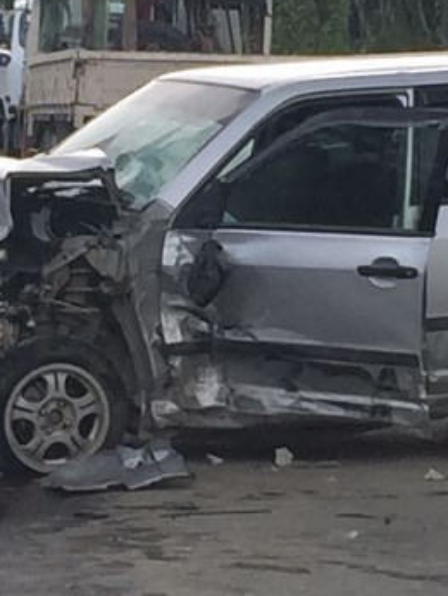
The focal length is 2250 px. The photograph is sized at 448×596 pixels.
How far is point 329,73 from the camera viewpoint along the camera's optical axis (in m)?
9.63

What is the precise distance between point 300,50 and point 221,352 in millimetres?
30288

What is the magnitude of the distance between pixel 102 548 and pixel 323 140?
7.46ft

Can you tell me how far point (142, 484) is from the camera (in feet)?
29.5

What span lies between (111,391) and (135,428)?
213 millimetres

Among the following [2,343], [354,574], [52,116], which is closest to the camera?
[354,574]

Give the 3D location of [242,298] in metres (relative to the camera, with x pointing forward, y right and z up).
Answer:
(9.21, 0.07, 0.00)

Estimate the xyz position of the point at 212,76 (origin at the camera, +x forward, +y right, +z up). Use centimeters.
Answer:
(1013, -5, 100)

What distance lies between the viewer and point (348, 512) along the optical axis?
856 cm

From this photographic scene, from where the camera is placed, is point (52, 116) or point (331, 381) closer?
point (331, 381)

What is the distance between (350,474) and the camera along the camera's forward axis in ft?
30.7

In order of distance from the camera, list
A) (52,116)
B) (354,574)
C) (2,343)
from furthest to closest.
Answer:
(52,116)
(2,343)
(354,574)

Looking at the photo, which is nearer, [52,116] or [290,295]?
[290,295]

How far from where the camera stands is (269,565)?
7.67 m

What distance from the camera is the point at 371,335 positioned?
362 inches

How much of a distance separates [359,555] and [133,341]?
175 cm

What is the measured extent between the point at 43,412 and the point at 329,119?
1.71 meters

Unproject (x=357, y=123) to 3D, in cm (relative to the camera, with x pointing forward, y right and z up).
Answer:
(939, 56, 73)

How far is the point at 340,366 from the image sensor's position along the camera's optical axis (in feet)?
30.1

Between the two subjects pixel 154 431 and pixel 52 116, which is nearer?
pixel 154 431

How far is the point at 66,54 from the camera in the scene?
18.8 m

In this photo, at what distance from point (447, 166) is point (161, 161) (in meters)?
1.22

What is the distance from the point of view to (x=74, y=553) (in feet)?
25.9
